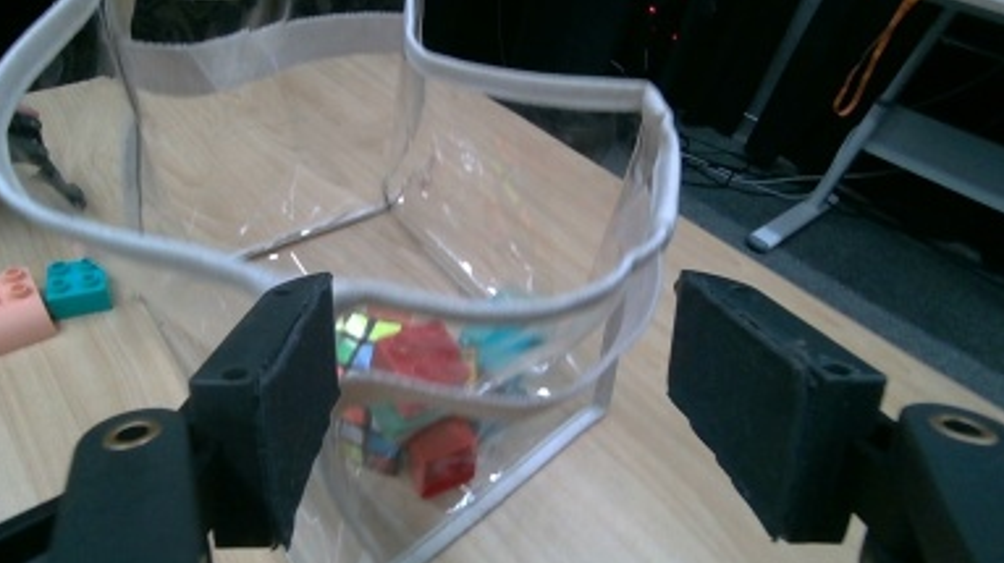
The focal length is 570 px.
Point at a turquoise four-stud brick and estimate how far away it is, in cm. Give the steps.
Position in the image: (74, 294)
Edge pixels: (72, 262), (80, 314)
Apparent span = sqrt((80 - 72)**2 + (314 - 262)**2) = 53 px
Real span ~ 3.4 cm
Distance = focal length * real span / apparent span = 570 * 3.4 / 53 = 36.6 cm
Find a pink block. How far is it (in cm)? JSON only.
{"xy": [6, 302], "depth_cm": 32.9}
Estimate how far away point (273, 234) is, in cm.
43.3
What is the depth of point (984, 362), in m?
1.376
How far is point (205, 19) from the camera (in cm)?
25.9
